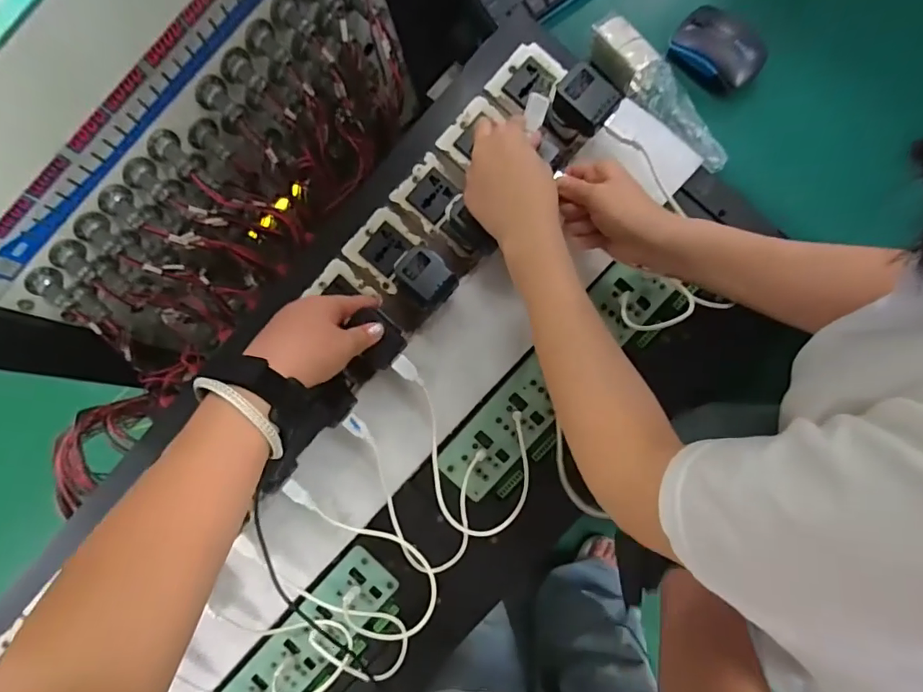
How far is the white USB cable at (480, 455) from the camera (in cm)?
47.2
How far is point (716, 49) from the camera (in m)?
0.50
